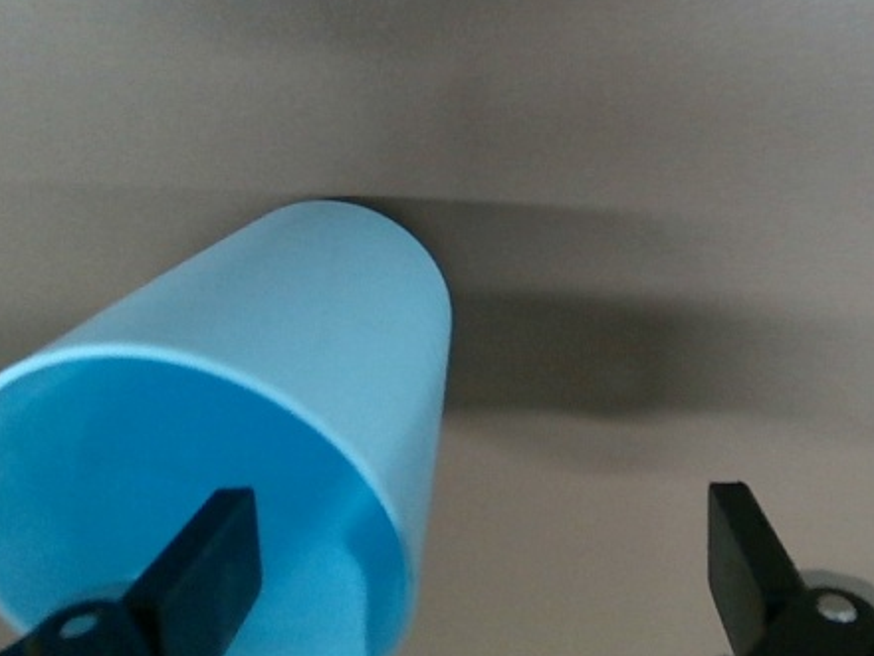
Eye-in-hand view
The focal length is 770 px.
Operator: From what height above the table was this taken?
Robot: Approximately 172 millimeters.
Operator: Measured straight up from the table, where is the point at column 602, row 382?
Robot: Approximately 0 millimeters.
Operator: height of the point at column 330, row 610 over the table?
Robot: Approximately 70 millimeters.
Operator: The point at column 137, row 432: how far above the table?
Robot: Approximately 44 millimeters.
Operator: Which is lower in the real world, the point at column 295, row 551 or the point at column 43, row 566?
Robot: The point at column 295, row 551.
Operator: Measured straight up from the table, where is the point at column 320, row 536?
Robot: Approximately 50 millimeters.
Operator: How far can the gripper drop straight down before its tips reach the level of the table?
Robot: Approximately 45 millimeters.
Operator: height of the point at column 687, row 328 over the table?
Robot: Approximately 0 millimeters.
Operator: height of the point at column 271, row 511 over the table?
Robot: Approximately 44 millimeters.
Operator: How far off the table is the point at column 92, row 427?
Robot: Approximately 52 millimeters.
